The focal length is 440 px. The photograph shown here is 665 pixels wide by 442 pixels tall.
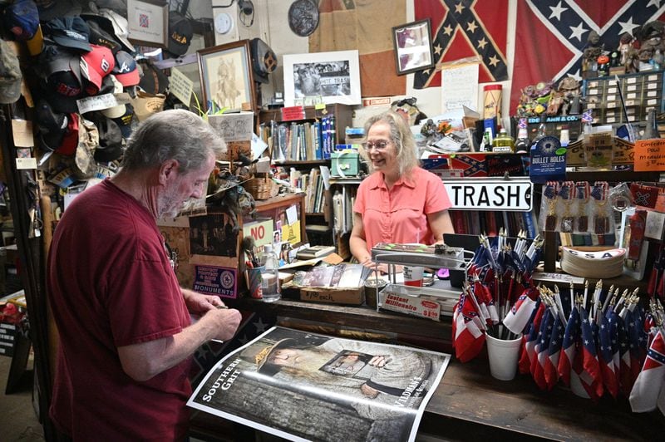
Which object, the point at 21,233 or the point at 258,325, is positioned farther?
the point at 21,233

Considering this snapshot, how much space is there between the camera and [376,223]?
242cm

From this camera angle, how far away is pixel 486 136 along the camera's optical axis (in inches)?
137

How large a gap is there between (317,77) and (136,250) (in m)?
3.73

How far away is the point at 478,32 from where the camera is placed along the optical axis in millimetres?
3898

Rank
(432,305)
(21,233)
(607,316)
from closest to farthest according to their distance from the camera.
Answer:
(607,316)
(432,305)
(21,233)

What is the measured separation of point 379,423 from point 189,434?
2.41ft

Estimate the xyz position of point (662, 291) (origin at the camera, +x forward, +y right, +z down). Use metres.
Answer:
(1.15, 0.87, 0.19)

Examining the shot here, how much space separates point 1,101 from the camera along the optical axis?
2.07 meters

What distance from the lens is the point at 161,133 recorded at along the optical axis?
1.14 meters

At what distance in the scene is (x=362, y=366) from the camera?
1.26 metres

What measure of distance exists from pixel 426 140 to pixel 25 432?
345 centimetres

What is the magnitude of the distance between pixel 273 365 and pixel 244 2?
4.25 meters

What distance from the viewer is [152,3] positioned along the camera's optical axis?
11.9ft

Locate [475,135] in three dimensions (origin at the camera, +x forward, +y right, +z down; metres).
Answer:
(3.59, 1.18, -0.71)

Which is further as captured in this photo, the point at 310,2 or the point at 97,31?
the point at 310,2

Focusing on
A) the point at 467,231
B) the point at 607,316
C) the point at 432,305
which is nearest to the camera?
the point at 607,316

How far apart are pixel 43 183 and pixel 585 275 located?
2.64 meters

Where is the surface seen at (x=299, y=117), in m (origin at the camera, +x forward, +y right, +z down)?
(4.12, -0.31, -0.98)

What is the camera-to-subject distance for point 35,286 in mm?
2387

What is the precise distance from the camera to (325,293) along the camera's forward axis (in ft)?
5.06

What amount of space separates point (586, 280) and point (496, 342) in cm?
34

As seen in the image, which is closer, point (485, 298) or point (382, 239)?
point (485, 298)
